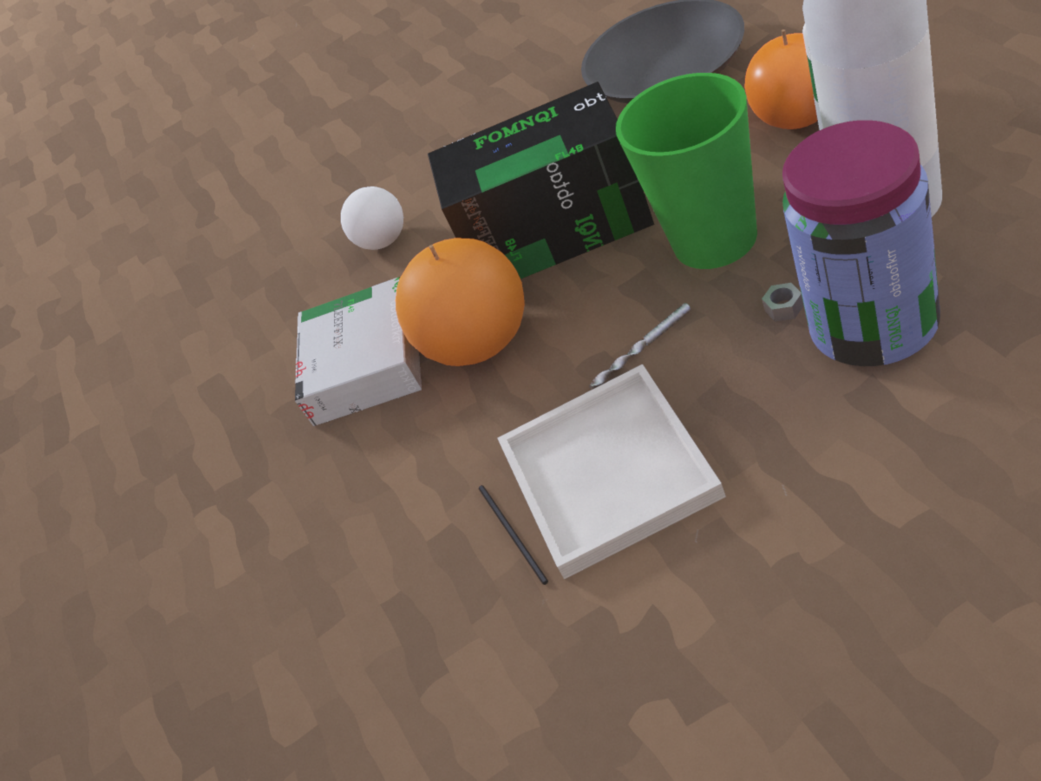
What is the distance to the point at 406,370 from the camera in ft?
2.21

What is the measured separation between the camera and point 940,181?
637 millimetres

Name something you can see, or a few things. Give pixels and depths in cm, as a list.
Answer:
- cup (697,176): 61.1 cm

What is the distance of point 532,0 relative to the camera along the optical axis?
38.40 inches

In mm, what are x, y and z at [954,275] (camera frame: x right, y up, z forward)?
(238, 63, 604)

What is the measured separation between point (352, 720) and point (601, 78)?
51.0cm

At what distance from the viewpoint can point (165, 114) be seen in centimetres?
107.2

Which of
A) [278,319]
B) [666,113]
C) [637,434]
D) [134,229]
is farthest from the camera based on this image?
[134,229]

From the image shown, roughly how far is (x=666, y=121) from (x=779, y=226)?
95 mm

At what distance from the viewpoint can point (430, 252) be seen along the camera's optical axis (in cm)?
65.7

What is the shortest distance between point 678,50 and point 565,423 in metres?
0.36

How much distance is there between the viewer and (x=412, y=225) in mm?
808

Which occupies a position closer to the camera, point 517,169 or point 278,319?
point 517,169

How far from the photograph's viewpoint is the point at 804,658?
0.49 m

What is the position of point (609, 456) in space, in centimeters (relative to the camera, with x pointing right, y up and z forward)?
(4.8, -3.6, 59.7)

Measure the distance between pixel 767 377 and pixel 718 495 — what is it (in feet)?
0.27

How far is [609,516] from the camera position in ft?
1.87

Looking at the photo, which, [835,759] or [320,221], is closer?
[835,759]
